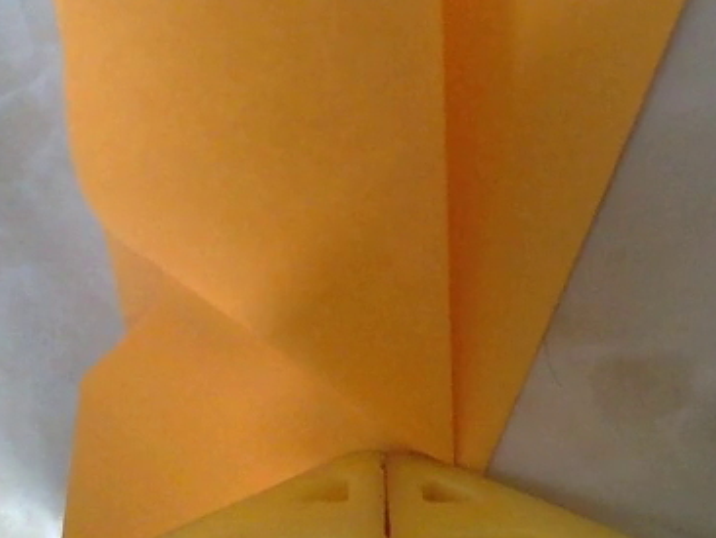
What's the z-distance of the spot at (683,83) from the camera? (in cm) Tell me briefly.
=> Depth: 5.9 cm.
Depth order question: does the spot at (14,376) come after the spot at (358,513) going away from the camera?
=> Yep
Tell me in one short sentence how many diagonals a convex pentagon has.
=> A convex pentagon has five diagonals.
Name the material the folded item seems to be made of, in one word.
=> Paper
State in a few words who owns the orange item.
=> Can't tell from the photo.
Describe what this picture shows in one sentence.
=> A folded sheet of orange paper lies on a mottled grey surface, with the yellow fingers of a gripper at the bottom edge.
Can you estimate how far the spot at (683,83) is from the paper at (282,116)? (in cm) Tell me briefly.
=> Best guess: 3.7 cm.
Please report the distance between the lens and the paper at (282,116). (in cm) Tell me briefly.
=> It's roughly 7.6 cm from the lens.
